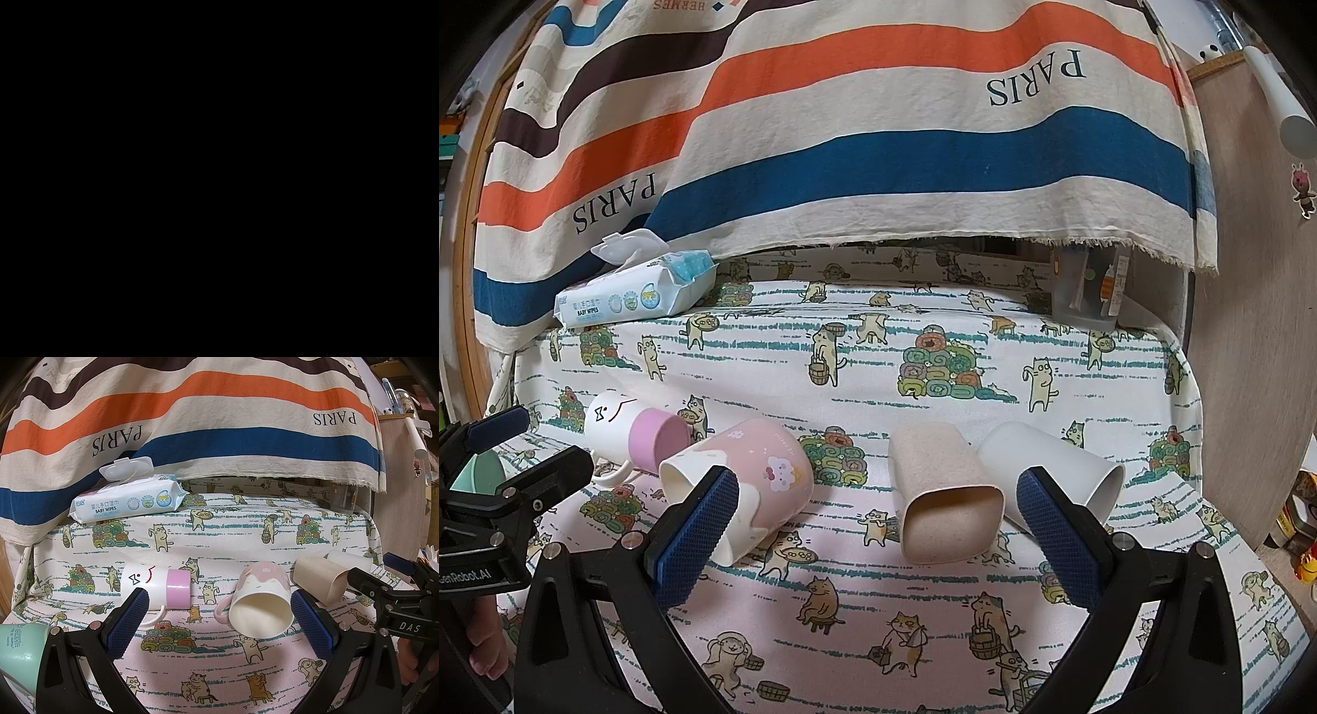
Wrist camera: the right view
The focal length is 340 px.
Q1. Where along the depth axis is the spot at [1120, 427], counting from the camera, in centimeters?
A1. 29.8 cm.

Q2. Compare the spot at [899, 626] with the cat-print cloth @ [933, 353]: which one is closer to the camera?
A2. The spot at [899, 626].

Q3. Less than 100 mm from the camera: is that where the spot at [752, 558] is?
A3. No.

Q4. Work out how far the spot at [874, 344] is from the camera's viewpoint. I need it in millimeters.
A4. 293 mm.

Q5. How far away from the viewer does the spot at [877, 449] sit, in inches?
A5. 12.3 in.

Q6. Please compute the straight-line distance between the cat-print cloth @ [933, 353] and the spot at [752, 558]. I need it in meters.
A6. 0.225 m.

